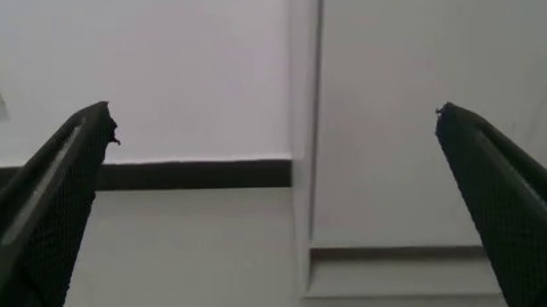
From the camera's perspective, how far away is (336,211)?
50.9cm

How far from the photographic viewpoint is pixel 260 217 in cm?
72.0

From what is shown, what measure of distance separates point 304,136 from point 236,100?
0.256 meters

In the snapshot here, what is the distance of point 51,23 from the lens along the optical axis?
1.904 ft

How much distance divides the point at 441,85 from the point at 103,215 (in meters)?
0.566

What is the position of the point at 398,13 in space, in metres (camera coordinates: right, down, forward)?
(0.103, -0.116, 0.362)

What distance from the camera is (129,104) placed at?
0.664 metres

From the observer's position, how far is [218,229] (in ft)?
2.309

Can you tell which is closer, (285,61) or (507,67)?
(507,67)

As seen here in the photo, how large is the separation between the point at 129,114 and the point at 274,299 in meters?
0.359

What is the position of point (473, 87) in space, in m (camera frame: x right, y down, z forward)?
(0.184, -0.062, 0.413)

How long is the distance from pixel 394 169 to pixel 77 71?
47.3 cm

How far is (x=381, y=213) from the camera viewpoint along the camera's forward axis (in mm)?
515

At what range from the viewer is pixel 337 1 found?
1.149 feet

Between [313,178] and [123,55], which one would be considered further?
[123,55]

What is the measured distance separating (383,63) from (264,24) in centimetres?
25.6

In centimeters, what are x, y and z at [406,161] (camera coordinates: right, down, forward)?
(13.8, 0.8, 46.6)

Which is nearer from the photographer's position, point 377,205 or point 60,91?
point 377,205

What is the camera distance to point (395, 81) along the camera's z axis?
403 millimetres

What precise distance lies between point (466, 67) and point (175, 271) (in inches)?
19.09

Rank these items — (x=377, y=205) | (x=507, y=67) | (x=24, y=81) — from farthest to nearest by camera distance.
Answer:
(x=24, y=81), (x=377, y=205), (x=507, y=67)

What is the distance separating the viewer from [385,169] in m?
0.471

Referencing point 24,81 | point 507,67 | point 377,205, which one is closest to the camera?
point 507,67
